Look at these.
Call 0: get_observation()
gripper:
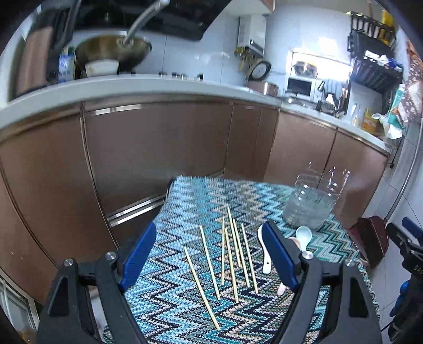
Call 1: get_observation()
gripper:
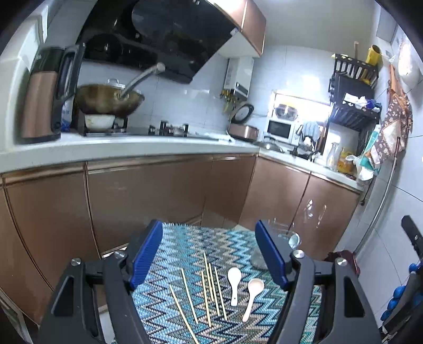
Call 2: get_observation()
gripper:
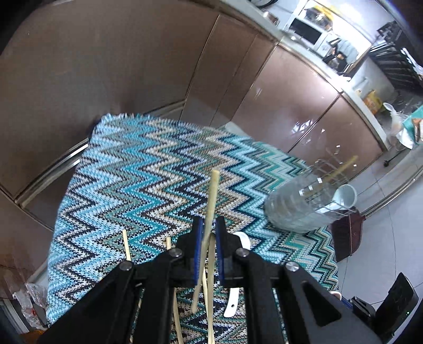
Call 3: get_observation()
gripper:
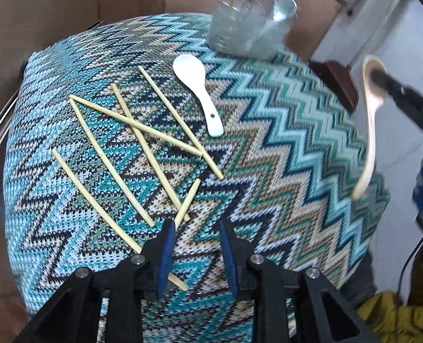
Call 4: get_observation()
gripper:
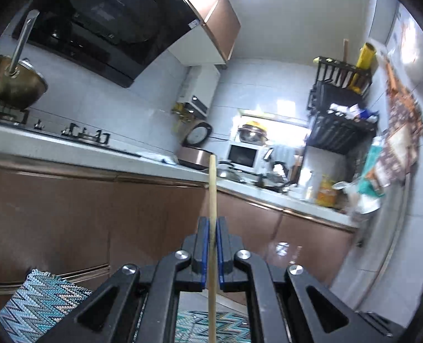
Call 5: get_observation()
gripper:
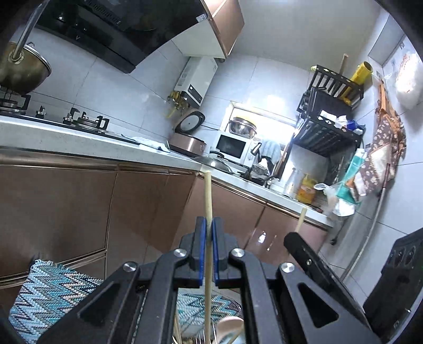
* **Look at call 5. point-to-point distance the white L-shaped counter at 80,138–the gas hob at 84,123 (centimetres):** 31.7
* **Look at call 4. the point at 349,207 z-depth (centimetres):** 73.0
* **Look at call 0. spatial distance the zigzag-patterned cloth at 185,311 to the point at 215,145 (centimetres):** 59.4
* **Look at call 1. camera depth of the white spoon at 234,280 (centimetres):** 41.8
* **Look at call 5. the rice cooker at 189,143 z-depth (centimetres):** 133.7
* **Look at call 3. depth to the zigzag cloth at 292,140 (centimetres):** 23.0
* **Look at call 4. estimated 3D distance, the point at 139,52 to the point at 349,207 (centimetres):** 146.8
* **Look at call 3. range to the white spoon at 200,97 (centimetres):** 20.9
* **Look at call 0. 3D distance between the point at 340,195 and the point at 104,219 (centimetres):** 135.6
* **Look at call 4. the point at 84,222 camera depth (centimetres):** 35.9
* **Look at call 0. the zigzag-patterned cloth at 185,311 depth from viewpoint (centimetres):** 20.3
